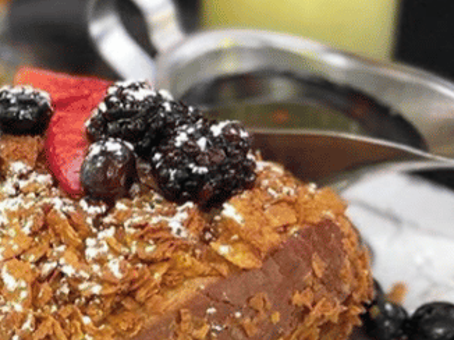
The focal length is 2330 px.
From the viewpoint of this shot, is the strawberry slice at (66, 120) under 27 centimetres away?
no
